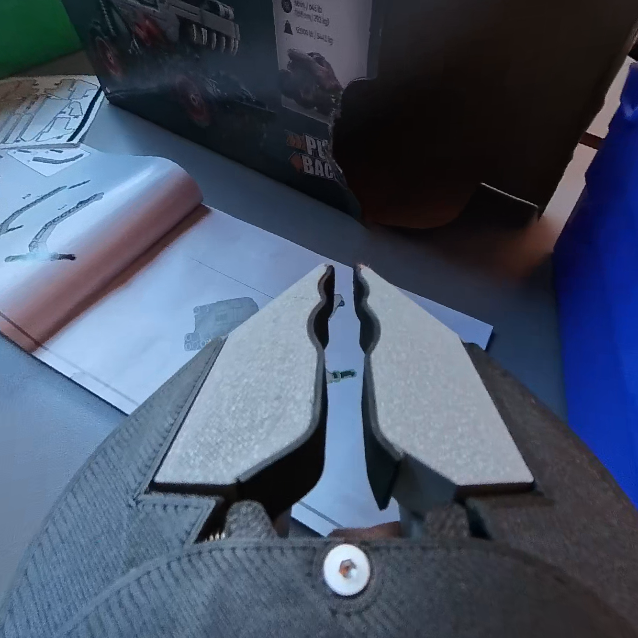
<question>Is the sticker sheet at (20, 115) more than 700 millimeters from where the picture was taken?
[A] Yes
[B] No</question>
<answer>B</answer>
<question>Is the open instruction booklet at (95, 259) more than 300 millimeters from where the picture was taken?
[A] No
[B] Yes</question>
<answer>A</answer>
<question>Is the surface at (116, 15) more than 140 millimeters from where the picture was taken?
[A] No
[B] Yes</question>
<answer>B</answer>
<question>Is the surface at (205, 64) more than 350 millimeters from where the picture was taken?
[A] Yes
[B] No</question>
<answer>B</answer>
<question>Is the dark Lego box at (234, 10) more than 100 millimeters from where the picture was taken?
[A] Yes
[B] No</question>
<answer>A</answer>
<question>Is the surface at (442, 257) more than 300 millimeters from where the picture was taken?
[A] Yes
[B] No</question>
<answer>B</answer>
